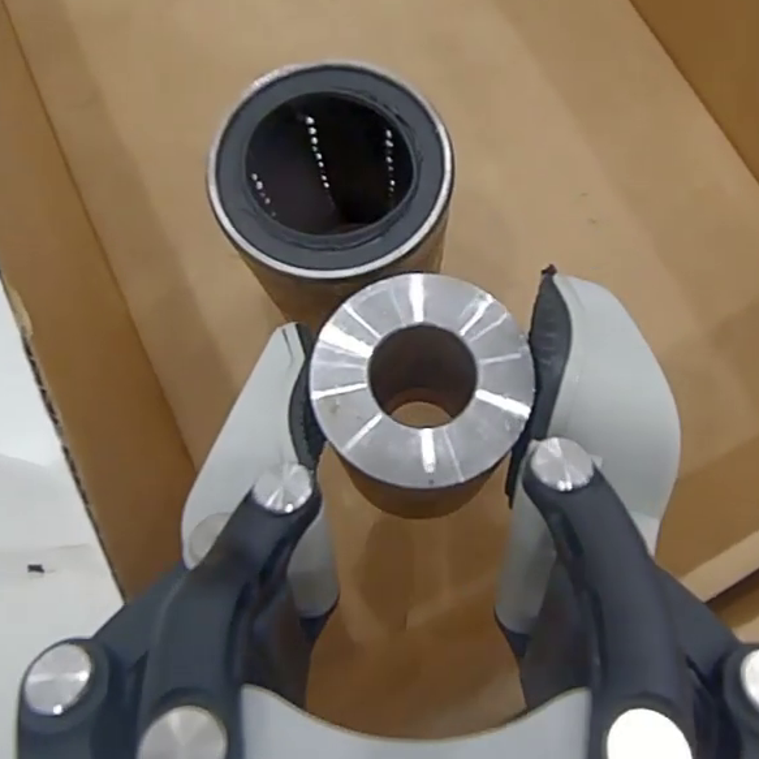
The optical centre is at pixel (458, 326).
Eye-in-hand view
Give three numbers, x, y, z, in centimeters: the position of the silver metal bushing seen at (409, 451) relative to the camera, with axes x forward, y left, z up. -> 10.2, 0.5, -1.9
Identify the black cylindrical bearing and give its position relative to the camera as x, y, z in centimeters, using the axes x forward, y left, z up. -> 14.1, 2.3, 3.9
